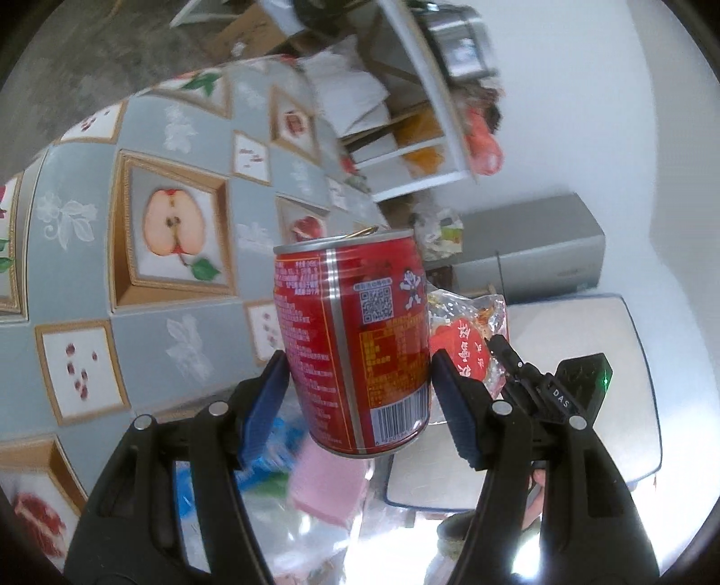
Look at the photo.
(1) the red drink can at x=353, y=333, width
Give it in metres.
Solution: 0.055 metres
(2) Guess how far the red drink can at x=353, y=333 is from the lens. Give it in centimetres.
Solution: 9.0 centimetres
